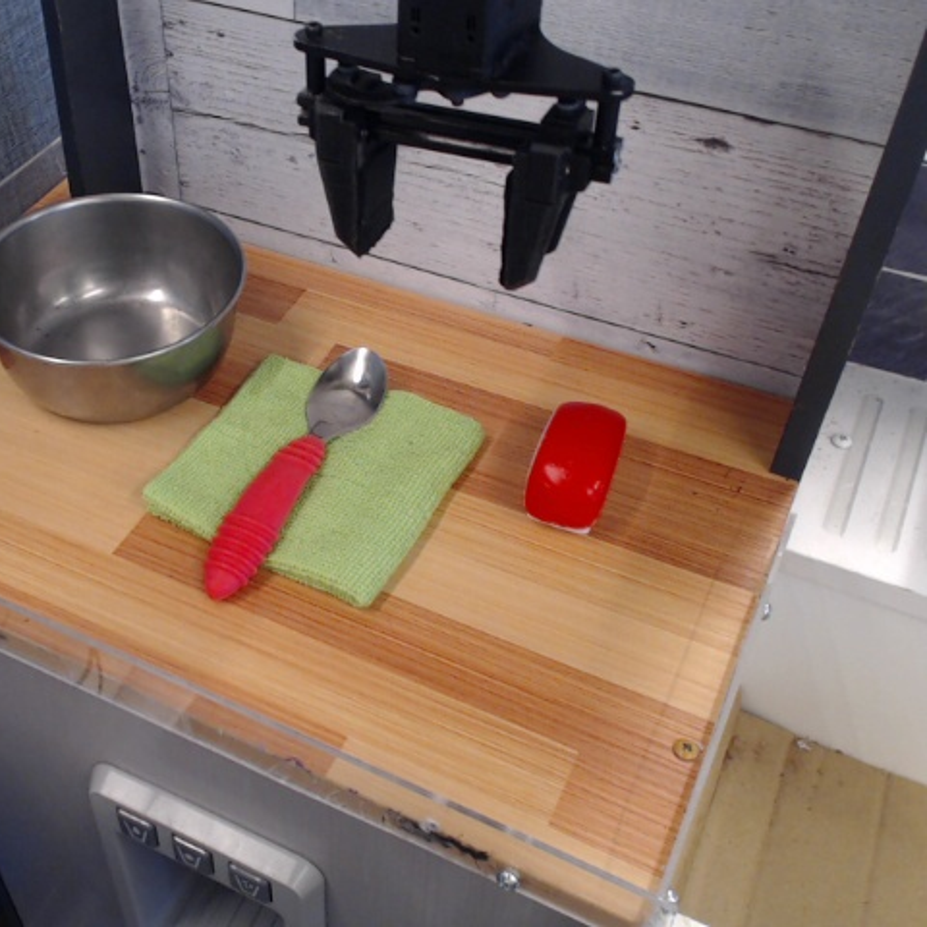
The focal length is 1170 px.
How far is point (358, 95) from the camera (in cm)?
35.8
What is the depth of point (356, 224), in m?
0.38
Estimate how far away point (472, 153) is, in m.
0.35
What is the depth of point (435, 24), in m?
0.32
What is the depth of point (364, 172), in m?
0.37
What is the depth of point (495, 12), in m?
0.32
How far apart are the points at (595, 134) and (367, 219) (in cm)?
8.2
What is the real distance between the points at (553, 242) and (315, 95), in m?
0.09
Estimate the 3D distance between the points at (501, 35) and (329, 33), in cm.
5.6
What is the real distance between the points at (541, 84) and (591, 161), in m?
0.03
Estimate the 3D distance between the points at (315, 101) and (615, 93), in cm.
8.9
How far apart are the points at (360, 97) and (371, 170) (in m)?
0.02
